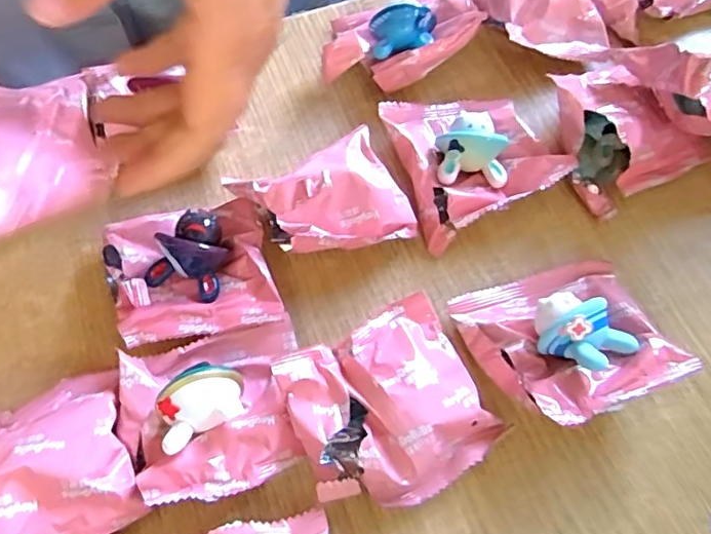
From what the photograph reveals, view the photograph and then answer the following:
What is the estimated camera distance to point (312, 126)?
30.8cm

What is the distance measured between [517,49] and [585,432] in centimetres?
20.4

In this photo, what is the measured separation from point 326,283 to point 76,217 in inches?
5.05

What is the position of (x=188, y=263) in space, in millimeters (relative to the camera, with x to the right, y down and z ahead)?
(-73, -2, 252)

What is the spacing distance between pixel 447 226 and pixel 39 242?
0.195m

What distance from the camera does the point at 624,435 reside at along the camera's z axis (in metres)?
0.244

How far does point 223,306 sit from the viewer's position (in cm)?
25.0

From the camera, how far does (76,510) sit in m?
0.211

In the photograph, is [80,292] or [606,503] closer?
[606,503]

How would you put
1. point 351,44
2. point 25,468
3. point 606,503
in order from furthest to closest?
point 351,44
point 606,503
point 25,468

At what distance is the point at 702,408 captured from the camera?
0.815 ft

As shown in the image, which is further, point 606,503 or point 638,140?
point 638,140

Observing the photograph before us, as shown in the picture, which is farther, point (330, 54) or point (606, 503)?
point (330, 54)

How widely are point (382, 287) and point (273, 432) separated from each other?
0.278ft

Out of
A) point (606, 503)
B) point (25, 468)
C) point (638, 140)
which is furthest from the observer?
point (638, 140)

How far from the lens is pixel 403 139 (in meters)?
0.279

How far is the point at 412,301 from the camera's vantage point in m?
0.242

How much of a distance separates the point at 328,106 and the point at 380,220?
3.52 inches

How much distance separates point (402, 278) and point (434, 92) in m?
0.112

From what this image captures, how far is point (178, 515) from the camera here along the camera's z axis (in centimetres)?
23.0

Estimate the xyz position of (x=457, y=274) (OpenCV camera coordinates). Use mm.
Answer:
(48, 4, 274)

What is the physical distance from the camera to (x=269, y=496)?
0.233 m

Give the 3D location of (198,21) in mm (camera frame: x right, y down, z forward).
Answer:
(-51, -79, 186)
